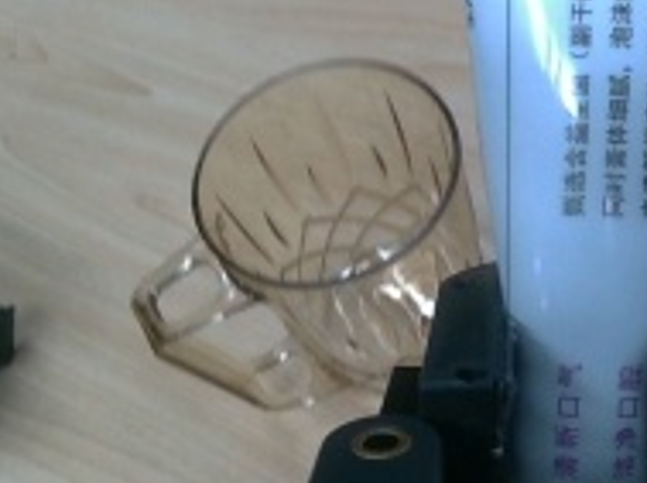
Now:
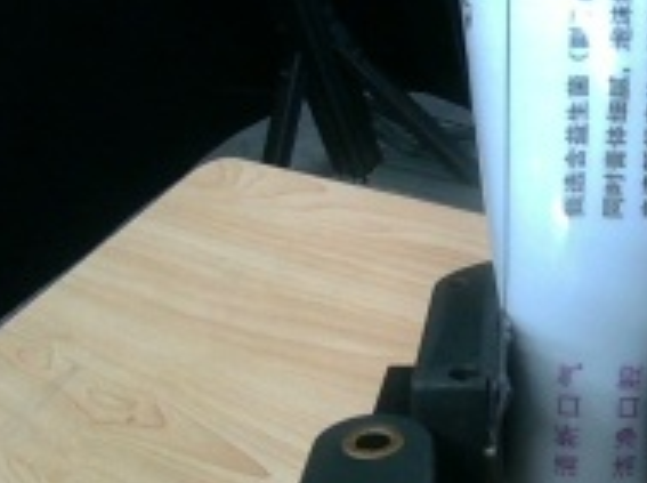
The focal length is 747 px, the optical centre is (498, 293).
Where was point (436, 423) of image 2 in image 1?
on the gripper
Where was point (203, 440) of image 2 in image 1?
[85, 68]
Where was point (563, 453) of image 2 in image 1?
moved
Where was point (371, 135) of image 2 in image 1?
out of view
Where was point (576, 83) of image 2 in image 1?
moved
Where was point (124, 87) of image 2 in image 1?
out of view
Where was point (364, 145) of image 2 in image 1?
out of view
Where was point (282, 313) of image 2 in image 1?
out of view
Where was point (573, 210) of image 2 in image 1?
moved
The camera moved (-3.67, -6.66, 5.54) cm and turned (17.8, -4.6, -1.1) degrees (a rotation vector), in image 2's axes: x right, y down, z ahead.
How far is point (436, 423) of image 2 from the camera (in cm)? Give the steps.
Match in image 1: it moves with the camera, so can't triangulate
Depth by eye ~ 7.6 cm
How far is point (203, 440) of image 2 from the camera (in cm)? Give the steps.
Match in image 1: (85, 68)
Lens distortion: small
Corrected for the turn = (85, 68) rotated by (-17.8, 4.6, 1.1) degrees = (178, 304)
Shift in y = 304 - 440 = -136 px
Pixels from centre = 304 - 293 = 11 px
Depth = (focal length * move down - pixels from centre * move ahead) / shift = (747 * (-6.66) - 11 * 5.54) / (-136) = (-4975.02 - 60.94) / (-136) = -5035.96 / (-136) = 37.0 cm
